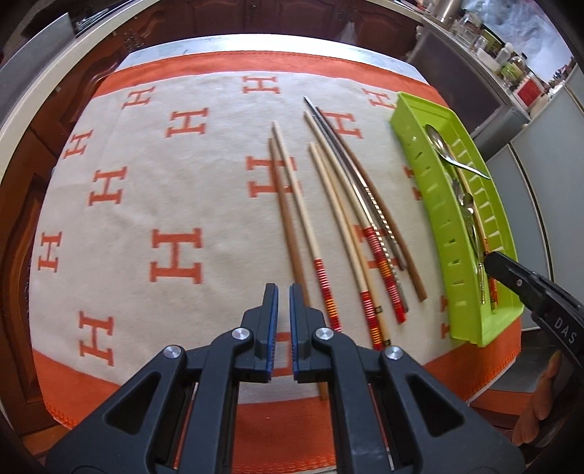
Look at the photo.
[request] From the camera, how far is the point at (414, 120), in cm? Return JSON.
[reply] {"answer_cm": 20.2}
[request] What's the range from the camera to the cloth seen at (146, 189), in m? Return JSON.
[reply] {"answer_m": 0.180}
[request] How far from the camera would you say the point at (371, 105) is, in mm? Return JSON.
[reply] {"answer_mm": 263}
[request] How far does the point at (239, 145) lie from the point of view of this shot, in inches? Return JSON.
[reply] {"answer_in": 8.2}
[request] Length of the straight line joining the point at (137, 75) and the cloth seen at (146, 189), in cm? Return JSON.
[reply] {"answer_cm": 25.2}
